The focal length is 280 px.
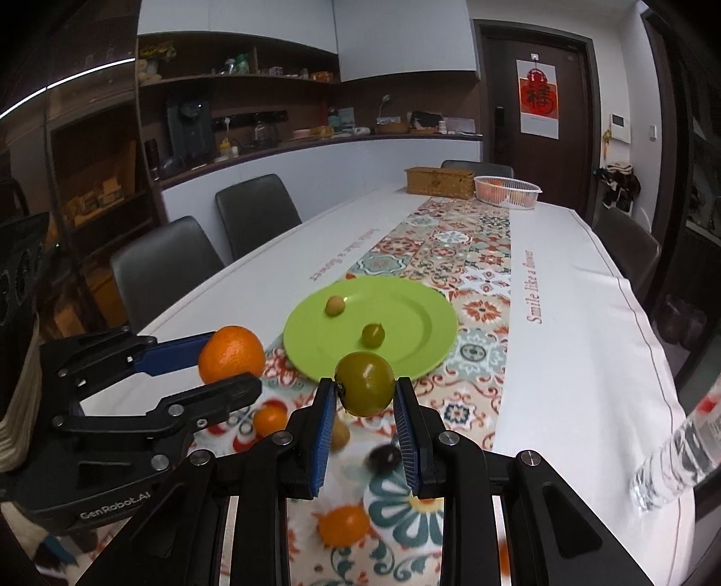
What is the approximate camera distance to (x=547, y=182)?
1752 millimetres

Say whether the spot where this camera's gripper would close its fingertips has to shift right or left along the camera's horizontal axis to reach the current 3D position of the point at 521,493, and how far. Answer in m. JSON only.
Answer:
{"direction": "right", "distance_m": 0.040}

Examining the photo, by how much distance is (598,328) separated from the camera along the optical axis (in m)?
0.31

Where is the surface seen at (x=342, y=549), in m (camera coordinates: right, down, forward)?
(-0.017, 0.183, 0.154)

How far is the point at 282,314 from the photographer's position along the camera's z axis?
16.43 inches

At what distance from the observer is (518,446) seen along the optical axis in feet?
0.68

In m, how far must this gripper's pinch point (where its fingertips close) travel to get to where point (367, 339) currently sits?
0.20

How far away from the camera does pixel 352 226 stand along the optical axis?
0.73m

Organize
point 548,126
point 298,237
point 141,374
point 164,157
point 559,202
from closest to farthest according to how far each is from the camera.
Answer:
point 141,374 < point 298,237 < point 164,157 < point 548,126 < point 559,202

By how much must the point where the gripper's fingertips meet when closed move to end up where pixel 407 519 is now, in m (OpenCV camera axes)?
(0.032, 0.127, 0.042)

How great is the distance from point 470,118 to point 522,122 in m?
0.47

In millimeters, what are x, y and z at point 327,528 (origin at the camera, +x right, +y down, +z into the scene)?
(-27, 155, 152)

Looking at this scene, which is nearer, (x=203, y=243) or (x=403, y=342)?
(x=403, y=342)

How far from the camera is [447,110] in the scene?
65.14 inches

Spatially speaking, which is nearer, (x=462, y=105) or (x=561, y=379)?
(x=561, y=379)

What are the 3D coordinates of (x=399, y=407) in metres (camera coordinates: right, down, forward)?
(0.013, 0.037, 0.101)

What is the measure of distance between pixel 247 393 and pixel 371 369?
0.06 meters

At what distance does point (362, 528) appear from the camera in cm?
15.2

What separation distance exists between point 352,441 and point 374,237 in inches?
19.70

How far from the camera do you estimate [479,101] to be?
4.931 feet

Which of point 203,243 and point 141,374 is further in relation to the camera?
point 203,243

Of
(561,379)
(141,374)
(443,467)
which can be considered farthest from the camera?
(141,374)

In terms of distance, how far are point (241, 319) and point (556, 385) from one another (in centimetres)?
45.2

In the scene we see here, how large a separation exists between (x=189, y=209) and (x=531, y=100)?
2.43m

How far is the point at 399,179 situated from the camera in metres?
1.90

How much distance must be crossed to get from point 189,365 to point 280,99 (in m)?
2.13

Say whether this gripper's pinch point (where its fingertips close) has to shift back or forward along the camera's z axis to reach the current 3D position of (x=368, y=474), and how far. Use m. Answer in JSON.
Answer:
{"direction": "forward", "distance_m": 0.080}
